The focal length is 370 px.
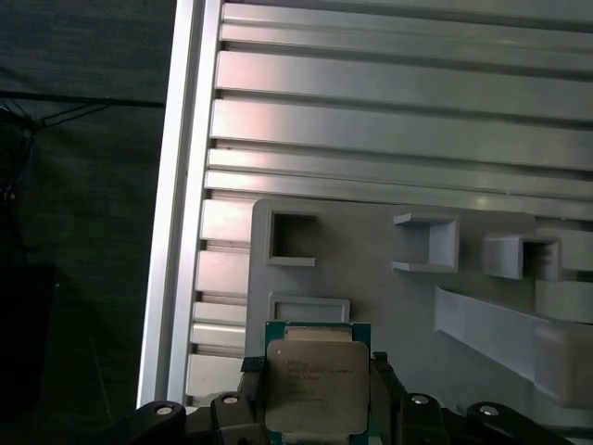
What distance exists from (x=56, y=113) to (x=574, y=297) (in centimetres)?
128.2

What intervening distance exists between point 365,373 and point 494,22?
0.298m

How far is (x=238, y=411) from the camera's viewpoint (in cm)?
10.2

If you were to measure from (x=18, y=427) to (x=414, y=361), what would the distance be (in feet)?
4.442

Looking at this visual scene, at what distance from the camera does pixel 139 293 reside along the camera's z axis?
1137 millimetres

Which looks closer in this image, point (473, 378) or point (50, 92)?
point (473, 378)

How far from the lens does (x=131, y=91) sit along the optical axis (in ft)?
3.881

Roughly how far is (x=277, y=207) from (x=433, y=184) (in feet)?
0.426

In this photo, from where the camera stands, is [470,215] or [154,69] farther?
[154,69]

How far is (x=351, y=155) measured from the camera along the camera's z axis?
11.40 inches

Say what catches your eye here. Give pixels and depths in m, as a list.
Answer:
- cpu [317, 387]: 0.151 m

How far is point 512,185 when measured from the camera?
0.943 feet

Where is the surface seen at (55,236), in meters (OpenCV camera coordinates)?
(-0.757, 0.033, 1.150)

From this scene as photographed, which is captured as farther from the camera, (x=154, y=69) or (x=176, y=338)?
(x=154, y=69)

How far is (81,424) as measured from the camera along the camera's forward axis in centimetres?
111.1

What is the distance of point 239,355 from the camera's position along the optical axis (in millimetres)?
283

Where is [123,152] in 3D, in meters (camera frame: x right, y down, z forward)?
(-0.547, -0.236, 1.170)

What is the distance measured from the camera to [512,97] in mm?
291
